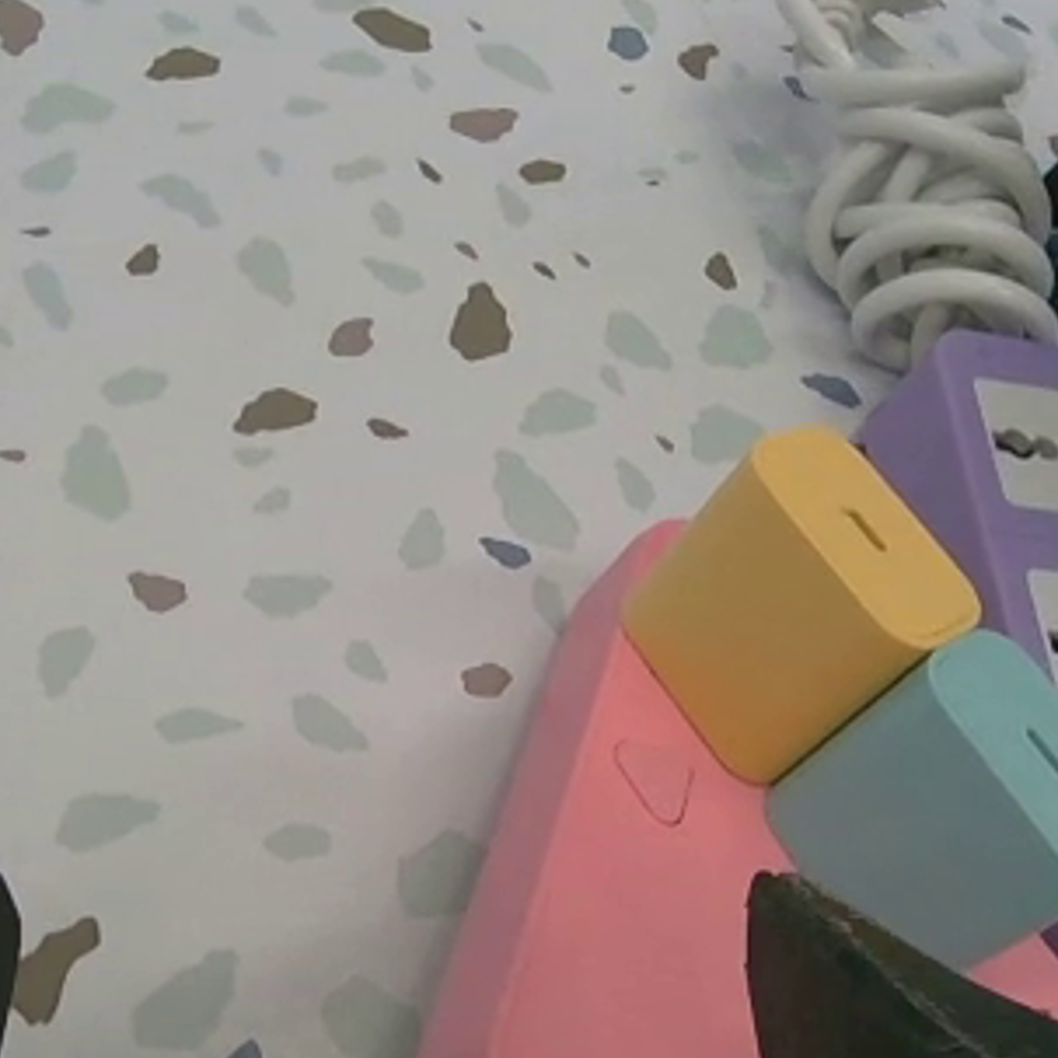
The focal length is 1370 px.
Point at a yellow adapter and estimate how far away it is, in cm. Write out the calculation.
Position in the image: (822, 581)
Opposite edges: (668, 692), (906, 503)
Size in the image = √((906 - 668)² + (692 - 503)²) = 304 px
Physical size ≈ 4.8 cm
Distance from the camera = focal length · physical size / size in the image = 1370 · 4.8 / 304 = 21.6 cm
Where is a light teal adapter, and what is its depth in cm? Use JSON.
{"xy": [954, 808], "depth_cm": 19.8}
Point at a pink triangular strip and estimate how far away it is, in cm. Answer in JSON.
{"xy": [623, 1000], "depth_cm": 19.7}
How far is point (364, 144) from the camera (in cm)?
33.4
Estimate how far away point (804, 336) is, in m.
0.345
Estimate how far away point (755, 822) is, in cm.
22.3
